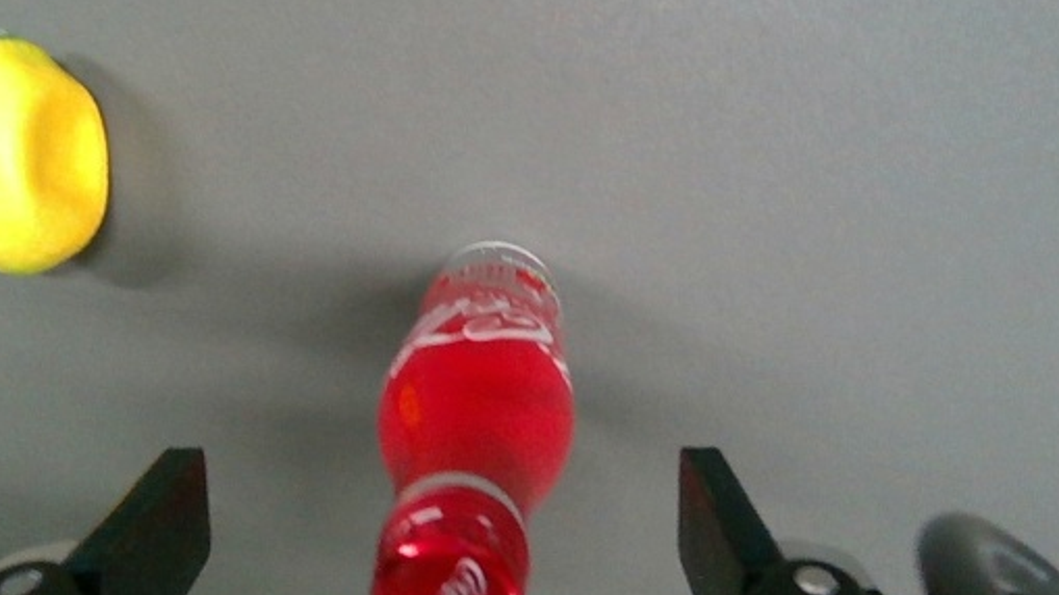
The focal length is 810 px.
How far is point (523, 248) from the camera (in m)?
0.31
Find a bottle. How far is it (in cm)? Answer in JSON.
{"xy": [477, 394], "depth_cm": 18.0}
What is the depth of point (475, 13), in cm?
30.0
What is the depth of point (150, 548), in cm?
11.7
